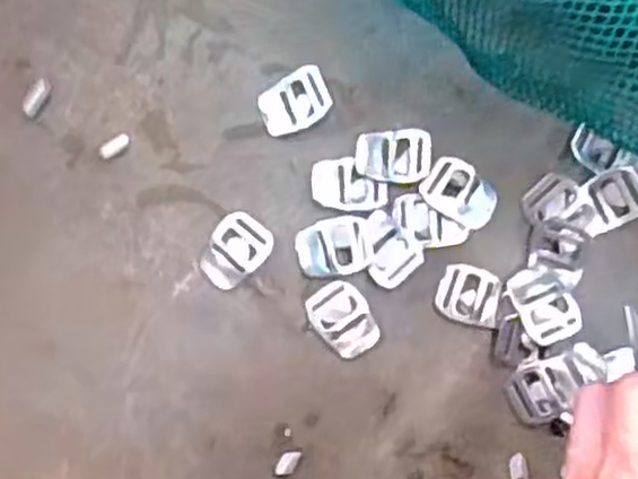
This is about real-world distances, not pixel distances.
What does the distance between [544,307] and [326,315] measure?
0.111 m

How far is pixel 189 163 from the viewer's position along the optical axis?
463mm

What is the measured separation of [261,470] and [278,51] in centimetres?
22.4

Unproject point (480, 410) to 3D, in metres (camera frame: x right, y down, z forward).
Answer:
(0.084, 0.089, 0.439)

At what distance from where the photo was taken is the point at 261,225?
1.484 feet

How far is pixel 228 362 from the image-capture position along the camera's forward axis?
1.485 ft

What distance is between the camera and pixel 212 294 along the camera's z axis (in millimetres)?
454

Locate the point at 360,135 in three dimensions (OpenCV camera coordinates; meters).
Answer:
(0.022, -0.056, 0.453)

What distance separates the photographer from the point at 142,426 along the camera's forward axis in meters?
0.454

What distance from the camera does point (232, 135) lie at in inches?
18.20

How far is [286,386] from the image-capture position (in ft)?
1.473

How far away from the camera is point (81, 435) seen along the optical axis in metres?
0.456

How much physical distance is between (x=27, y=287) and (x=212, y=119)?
13.7 cm

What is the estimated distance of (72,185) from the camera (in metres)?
0.467

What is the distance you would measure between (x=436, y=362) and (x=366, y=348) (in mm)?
37

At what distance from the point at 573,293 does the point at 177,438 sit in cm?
22.0

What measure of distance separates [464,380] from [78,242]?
22.0 centimetres

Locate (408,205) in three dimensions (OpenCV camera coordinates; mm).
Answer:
(47, -18, 444)
